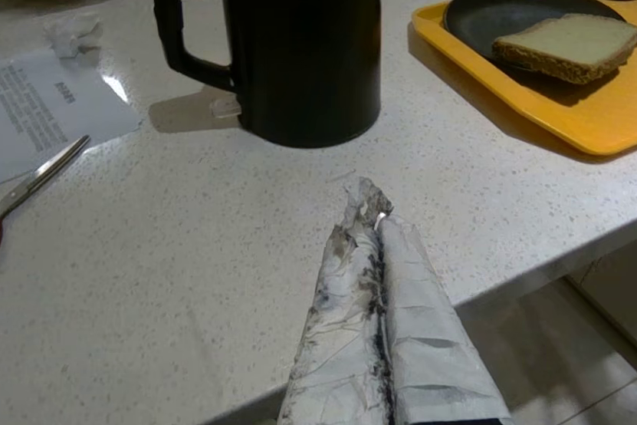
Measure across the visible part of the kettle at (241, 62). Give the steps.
Physical span ≈ 17.4 cm
Endpoints: (168, 62), (379, 62)
Span in the image = 379 - 168 = 211 px
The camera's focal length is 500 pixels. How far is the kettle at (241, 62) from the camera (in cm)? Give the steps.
Distance from the camera = focal length × physical span / span in the image = 500 × 17.4 / 211 = 41.2 cm
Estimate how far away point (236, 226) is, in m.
0.387
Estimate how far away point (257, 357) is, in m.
0.315
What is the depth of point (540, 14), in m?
0.578
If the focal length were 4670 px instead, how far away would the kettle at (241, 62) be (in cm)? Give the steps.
Distance from the camera = focal length × physical span / span in the image = 4670 × 17.4 / 211 = 385.1 cm
